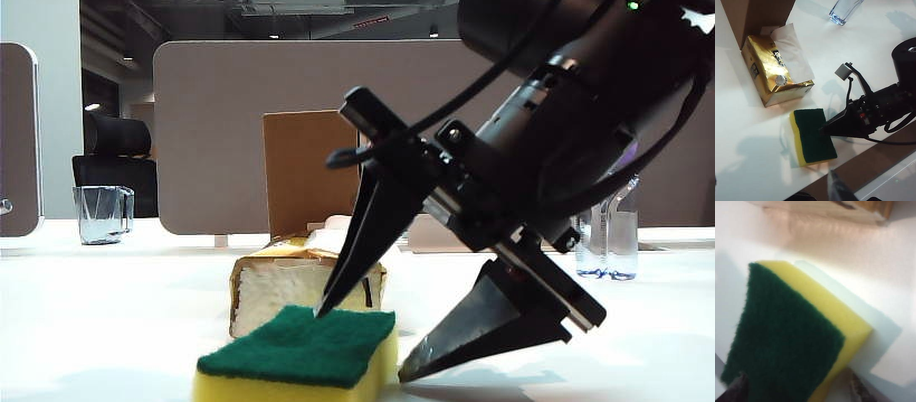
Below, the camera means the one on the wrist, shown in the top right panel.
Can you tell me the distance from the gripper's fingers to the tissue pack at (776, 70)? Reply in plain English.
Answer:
The distance separating the tissue pack at (776, 70) from the fingertips is 0.276 m.
